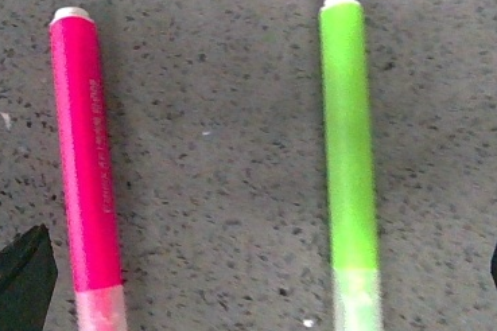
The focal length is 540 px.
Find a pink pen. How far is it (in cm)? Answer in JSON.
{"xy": [86, 163], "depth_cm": 17.4}
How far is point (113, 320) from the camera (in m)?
0.165
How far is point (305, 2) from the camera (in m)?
0.203
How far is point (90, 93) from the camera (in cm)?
18.0
